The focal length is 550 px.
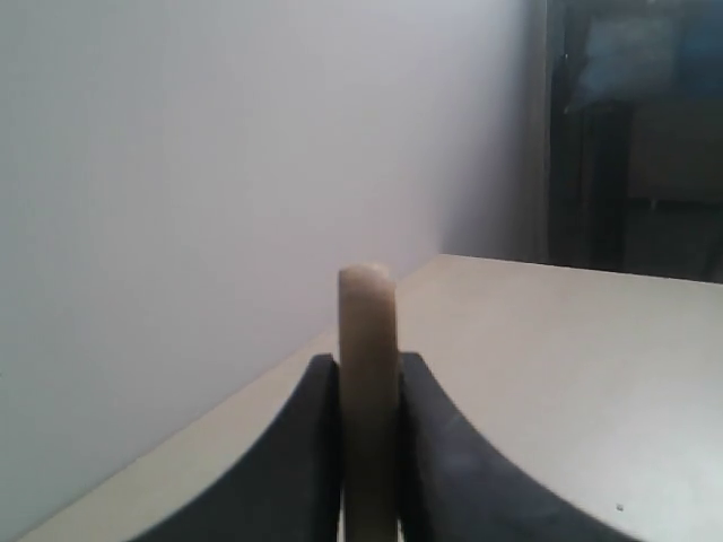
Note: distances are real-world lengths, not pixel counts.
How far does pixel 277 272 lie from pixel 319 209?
0.098 meters

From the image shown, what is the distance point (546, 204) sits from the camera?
1.468 m

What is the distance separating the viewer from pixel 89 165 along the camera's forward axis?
0.427 meters

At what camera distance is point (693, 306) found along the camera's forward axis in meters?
0.700

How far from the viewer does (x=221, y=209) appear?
0.540 meters

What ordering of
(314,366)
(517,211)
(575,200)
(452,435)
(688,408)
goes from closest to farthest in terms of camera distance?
(452,435), (314,366), (688,408), (517,211), (575,200)

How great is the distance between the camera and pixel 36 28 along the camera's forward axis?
38.3 cm

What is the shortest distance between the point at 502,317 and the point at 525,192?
675mm

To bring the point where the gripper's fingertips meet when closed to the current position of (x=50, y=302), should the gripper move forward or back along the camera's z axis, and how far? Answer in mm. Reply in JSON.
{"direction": "forward", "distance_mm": 294}

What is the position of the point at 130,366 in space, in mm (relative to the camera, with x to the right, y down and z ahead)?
(-195, 103, 477)

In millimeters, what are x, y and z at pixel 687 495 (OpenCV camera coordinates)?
(234, 178, 400)

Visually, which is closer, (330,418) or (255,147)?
(330,418)

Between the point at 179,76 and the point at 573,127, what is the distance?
125.0 centimetres

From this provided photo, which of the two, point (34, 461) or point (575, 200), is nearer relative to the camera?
point (34, 461)

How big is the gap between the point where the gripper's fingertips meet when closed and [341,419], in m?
0.025

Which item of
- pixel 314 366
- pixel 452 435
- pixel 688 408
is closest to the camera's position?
pixel 452 435

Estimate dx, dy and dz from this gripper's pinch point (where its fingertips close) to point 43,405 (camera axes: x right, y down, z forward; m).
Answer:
(-0.237, 0.088, 0.299)

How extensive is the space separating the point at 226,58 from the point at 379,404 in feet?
1.616

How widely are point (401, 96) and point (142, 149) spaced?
16.85 inches

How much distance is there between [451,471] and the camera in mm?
74

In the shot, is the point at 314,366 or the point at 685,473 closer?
the point at 314,366

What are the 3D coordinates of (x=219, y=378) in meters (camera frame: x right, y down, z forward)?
(-0.142, 0.135, 0.566)

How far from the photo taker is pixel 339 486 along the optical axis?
99 mm

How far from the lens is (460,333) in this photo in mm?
677

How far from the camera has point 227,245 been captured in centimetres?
55.3

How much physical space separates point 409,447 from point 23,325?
399 millimetres

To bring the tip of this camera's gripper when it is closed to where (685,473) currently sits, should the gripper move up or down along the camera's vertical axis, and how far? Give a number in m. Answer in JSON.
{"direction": "down", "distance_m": 0.139}
